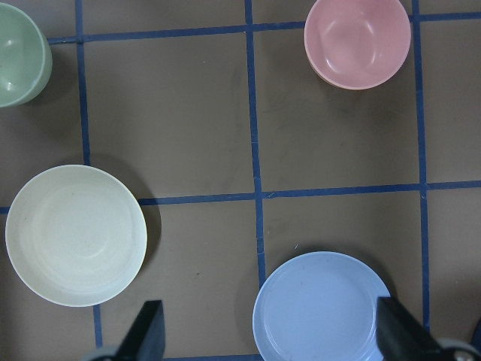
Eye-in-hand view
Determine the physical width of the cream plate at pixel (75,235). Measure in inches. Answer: My estimate is 7.7 inches.
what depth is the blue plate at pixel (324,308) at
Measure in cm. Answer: Looks like 51.0 centimetres.
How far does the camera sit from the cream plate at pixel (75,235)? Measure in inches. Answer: 19.9 inches or so.
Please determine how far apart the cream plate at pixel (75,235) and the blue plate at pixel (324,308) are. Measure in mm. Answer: It comes to 378 millimetres.
